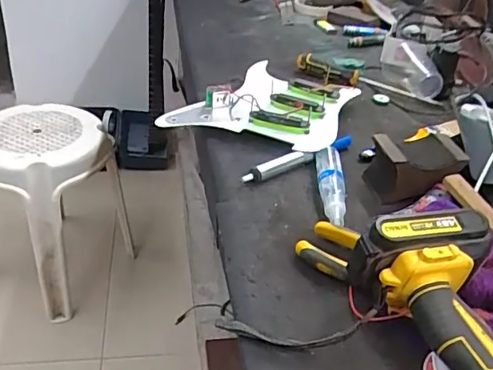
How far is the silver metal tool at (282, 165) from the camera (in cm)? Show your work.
Edges: (241, 181), (312, 153)
Actual span across the view ≈ 9.1 cm
Span in the image = √((312 - 241)² + (181 - 153)²) = 76 px
Focal length ≈ 520 px
Distance = focal length · actual span / span in the image = 520 · 9.1 / 76 = 62.3 cm
